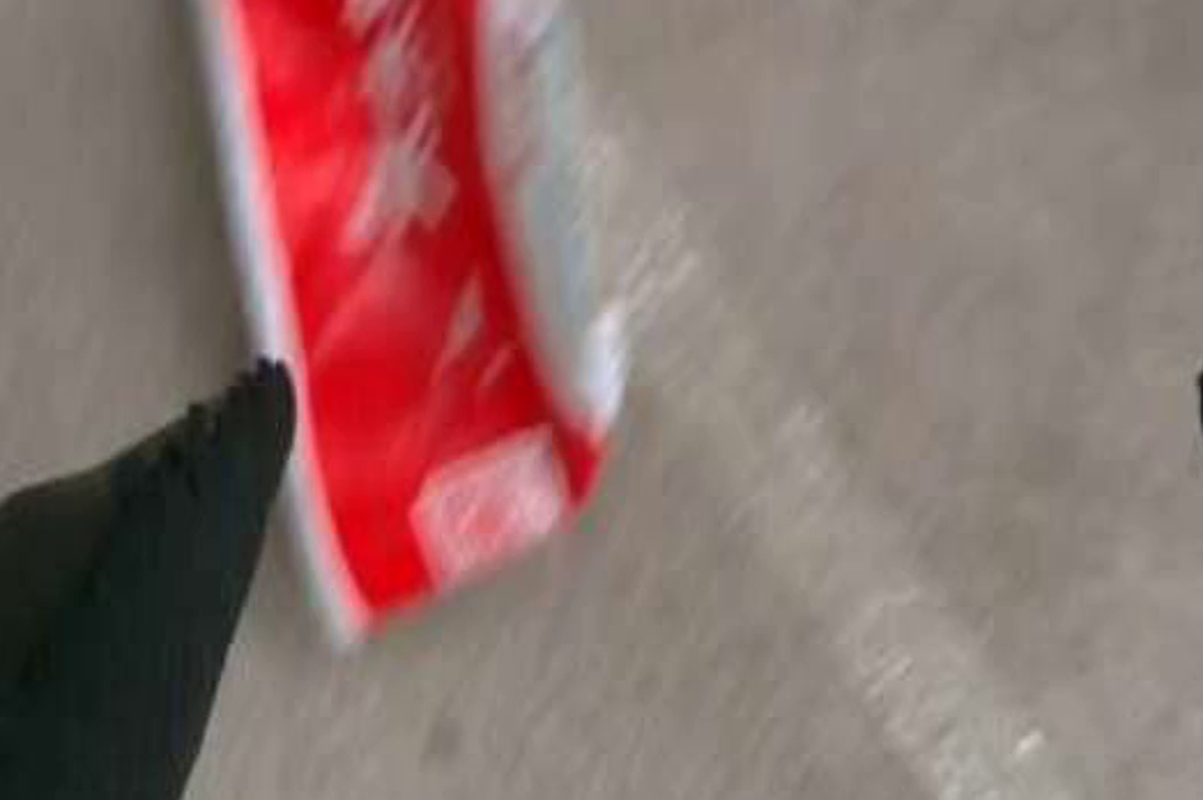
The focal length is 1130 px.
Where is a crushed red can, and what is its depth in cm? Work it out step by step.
Pixel: (389, 51)
Edges: (238, 258), (583, 205)
Apparent size = √((583 − 238)² + (258 − 205)²) = 349 px
Physical size ≈ 9.3 cm
Depth = focal length × physical size / apparent size = 1130 × 9.3 / 349 = 30.1 cm
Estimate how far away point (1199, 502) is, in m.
0.449
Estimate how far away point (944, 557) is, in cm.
40.5
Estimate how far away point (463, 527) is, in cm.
31.5
